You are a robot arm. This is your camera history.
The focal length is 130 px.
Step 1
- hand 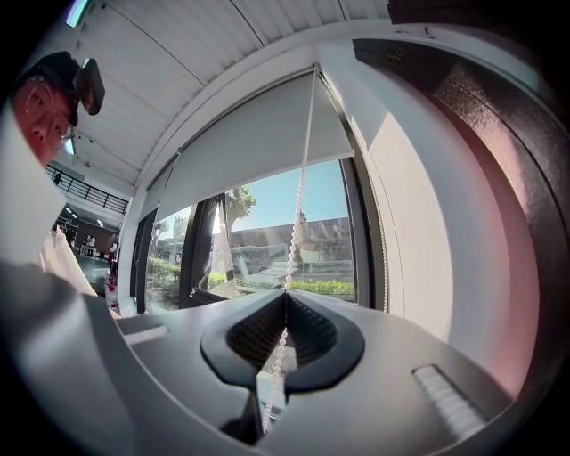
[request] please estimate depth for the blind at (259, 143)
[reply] about 0.559 m
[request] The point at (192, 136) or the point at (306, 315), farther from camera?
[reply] the point at (192, 136)
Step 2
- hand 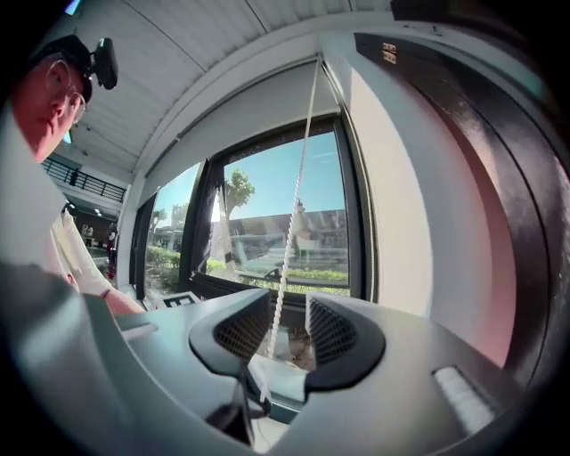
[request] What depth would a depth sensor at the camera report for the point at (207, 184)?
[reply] about 0.740 m
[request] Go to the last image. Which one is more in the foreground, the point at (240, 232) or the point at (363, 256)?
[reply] the point at (363, 256)
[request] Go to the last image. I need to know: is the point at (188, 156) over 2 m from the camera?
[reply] no
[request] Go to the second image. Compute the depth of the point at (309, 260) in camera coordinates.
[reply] about 0.470 m
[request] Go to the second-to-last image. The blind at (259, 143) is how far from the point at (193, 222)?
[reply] about 0.559 m
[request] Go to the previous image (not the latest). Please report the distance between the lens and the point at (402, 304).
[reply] about 0.182 m
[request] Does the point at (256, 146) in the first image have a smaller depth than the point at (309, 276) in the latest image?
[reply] no
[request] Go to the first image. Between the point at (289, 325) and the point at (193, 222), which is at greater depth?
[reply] the point at (193, 222)
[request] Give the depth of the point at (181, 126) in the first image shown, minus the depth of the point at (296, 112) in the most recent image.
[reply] 0.527 m
